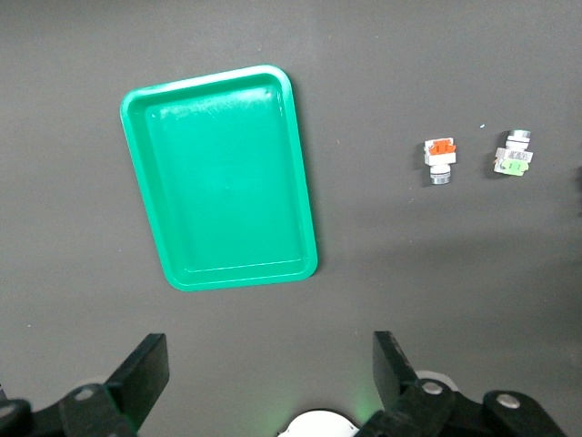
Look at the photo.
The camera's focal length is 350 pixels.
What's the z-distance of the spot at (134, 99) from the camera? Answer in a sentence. The distance between the lens and the spot at (134, 99) is 20.5 in.
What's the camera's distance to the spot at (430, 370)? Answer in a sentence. Seen from the camera, the spot at (430, 370) lies at a depth of 24.8 in.
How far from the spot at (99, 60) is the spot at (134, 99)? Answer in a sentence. The actual distance between the spot at (134, 99) and the spot at (99, 60) is close to 3.5 in.
